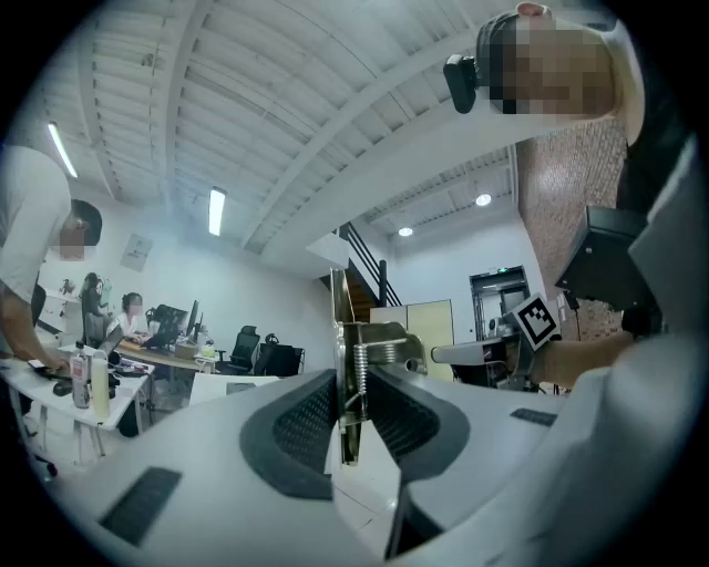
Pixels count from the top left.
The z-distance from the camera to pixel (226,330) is 128 inches.
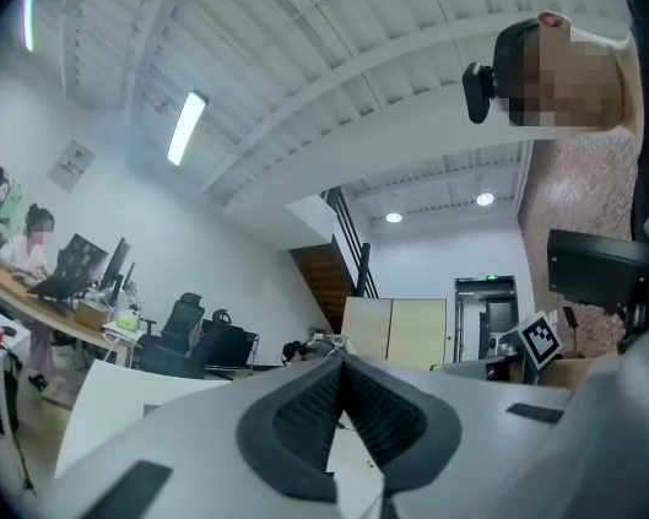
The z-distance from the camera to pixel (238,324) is 152 inches.
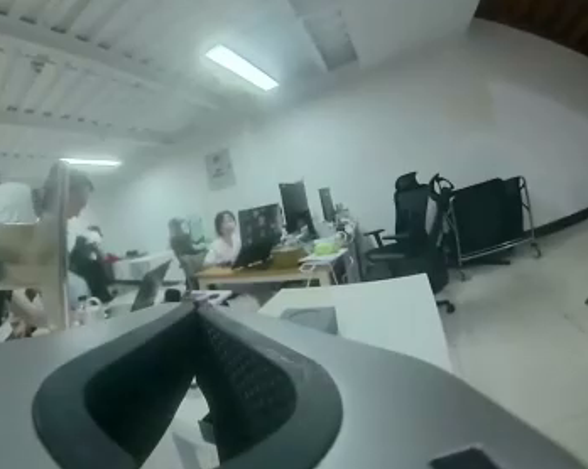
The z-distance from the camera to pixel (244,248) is 78 inches.
